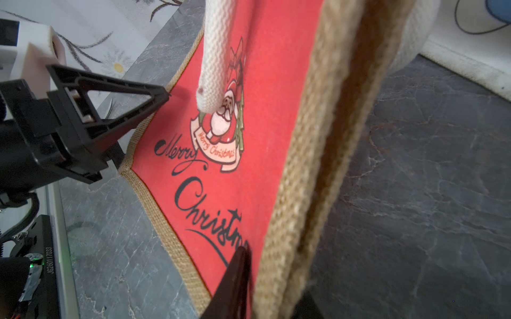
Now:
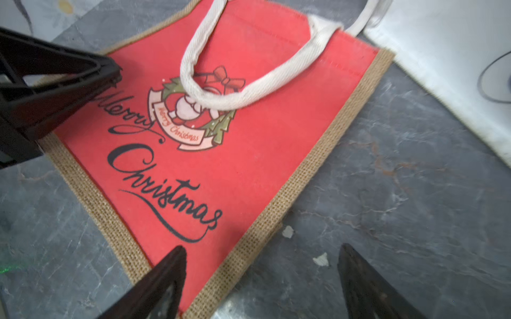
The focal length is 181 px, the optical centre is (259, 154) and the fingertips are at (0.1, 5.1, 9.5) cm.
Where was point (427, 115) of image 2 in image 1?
[405, 71]
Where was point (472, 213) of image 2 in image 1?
[465, 163]
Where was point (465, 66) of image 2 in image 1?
[436, 9]
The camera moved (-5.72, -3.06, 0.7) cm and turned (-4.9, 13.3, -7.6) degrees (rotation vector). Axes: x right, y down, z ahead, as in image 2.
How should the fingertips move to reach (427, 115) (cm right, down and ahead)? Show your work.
In image 1: (405, 71)
Lens distortion: small
Corrected for the turn = (405, 71) rotated by (4.9, -13.3, 7.6) degrees = (358, 81)
Parallax in x = 358 - 427 = -69 px
Pixels from centre = 358 - 259 = 99 px
Depth = (focal length * move right - pixels from centre * move ahead) / parallax = (181 * (-5.72) - 99 * 0.7) / (-69) = (-1035.32 - 69.3) / (-69) = -1104.62 / (-69) = 16.0 cm
Right of the camera ≈ 14.9 cm
Down from the camera ≈ -3.2 cm
From the fingertips = (right, down, depth) - fingertips = (14.9, -3.2, 16.0) - (0.1, 5.1, 9.5) = (14.8, -8.3, 6.5) cm
Is that point where the fingertips would close? no
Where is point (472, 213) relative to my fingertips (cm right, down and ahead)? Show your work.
In image 1: (465, 163)
Lens distortion: small
Corrected for the turn = (465, 163) rotated by (4.9, -13.3, 7.6) degrees = (386, 167)
Parallax in x = 386 - 472 = -86 px
Pixels from centre = 386 - 259 = 127 px
Depth = (focal length * move right - pixels from centre * move ahead) / parallax = (181 * (-5.72) - 127 * 0.7) / (-86) = (-1035.32 - 88.9) / (-86) = -1124.22 / (-86) = 13.1 cm
Right of the camera ≈ 15.6 cm
Down from the camera ≈ 4.1 cm
From the fingertips = (right, down, depth) - fingertips = (15.6, 4.1, 13.1) - (0.1, 5.1, 9.5) = (15.5, -1.0, 3.6) cm
Is that point where the fingertips would close? no
